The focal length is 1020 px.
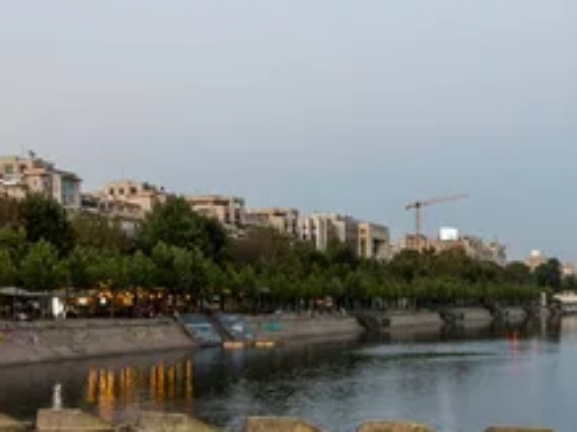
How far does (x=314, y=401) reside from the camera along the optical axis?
182 feet

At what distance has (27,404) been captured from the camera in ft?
183

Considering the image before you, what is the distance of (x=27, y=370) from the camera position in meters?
81.0

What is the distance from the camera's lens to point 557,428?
139 ft

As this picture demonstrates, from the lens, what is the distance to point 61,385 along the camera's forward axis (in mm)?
67184
